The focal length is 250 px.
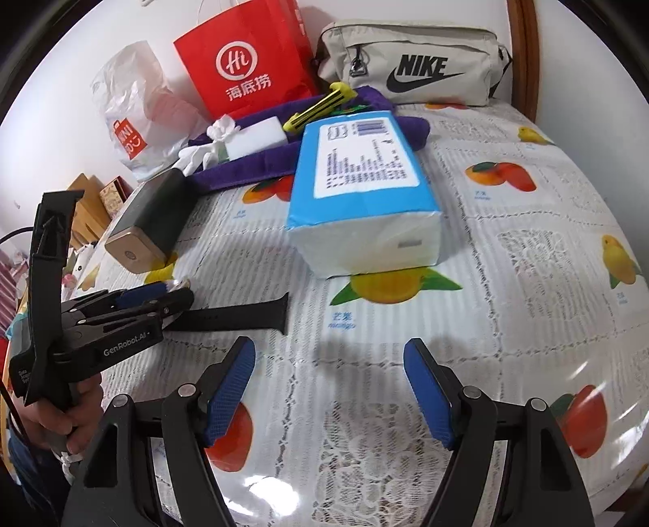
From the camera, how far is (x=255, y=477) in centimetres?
10.8

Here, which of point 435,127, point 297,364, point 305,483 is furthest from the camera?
point 435,127

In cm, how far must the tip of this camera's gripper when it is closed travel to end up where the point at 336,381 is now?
2.6

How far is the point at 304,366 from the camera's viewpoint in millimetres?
146

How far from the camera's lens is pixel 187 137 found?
0.410 meters

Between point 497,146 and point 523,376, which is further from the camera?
point 497,146

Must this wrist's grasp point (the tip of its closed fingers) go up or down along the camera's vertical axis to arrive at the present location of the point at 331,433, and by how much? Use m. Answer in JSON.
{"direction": "down", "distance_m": 0.051}

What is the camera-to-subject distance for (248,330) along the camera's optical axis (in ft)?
0.559

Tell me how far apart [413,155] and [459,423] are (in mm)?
160

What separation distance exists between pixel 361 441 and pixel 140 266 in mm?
295

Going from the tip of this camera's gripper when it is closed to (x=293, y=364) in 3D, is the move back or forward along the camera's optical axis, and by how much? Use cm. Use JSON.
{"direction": "forward", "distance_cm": 1.9}

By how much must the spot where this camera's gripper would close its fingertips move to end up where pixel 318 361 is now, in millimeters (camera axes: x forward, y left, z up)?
(16, 8, -16)

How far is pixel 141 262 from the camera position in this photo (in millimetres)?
233

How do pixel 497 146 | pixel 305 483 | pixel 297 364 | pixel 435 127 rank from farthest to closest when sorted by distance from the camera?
pixel 435 127, pixel 497 146, pixel 297 364, pixel 305 483

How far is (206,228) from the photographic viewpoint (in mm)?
259

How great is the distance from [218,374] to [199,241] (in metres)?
0.211

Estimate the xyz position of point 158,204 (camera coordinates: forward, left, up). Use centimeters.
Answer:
(22.8, 19.5, 8.2)

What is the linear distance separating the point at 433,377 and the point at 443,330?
0.063m

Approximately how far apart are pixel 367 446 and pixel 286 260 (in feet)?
0.488

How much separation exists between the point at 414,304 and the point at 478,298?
4.4 centimetres

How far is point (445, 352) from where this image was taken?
0.129 meters

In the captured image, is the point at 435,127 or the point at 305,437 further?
the point at 435,127

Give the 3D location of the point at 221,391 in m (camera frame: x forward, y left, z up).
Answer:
(0.076, 0.038, -0.041)

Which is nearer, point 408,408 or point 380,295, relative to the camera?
point 408,408

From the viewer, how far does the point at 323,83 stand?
1.277ft

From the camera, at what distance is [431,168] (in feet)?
0.750

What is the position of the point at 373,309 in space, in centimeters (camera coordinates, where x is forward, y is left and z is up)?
(15.7, -2.8, -2.1)
